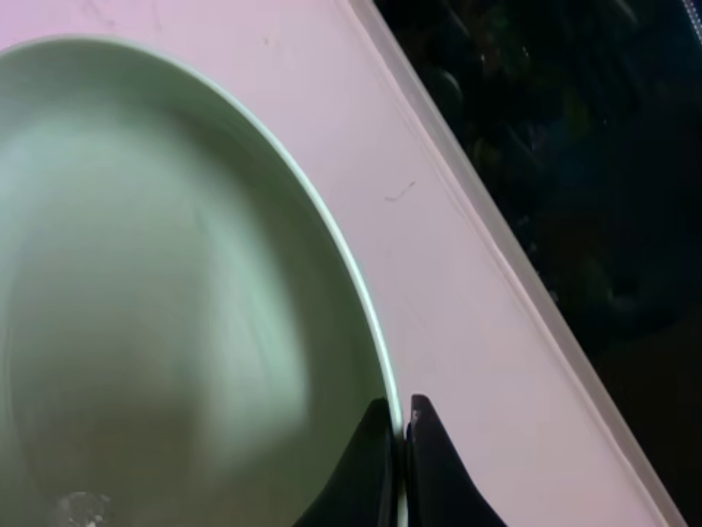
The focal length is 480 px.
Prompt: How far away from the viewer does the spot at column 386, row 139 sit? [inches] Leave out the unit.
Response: 18.8

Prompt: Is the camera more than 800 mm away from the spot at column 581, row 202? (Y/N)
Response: N

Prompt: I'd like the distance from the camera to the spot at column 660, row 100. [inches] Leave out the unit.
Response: 17.0

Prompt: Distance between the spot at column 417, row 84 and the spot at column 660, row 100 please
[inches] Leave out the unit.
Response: 9.3

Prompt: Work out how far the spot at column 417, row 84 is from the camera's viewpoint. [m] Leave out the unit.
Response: 0.463

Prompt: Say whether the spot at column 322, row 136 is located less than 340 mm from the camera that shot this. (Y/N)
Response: N

